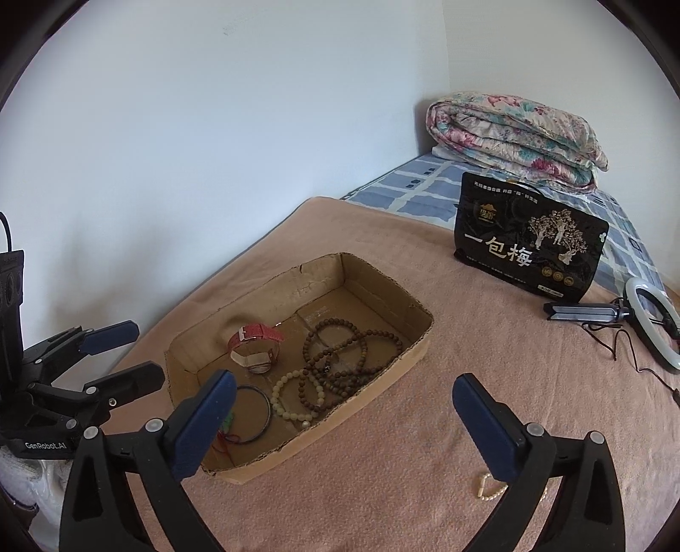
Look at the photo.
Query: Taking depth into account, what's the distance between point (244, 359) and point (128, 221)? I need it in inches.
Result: 10.9 in
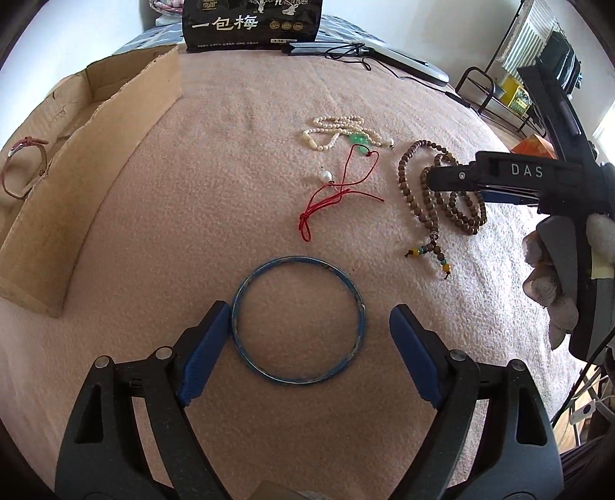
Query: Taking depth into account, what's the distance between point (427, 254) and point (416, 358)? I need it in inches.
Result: 3.6 in
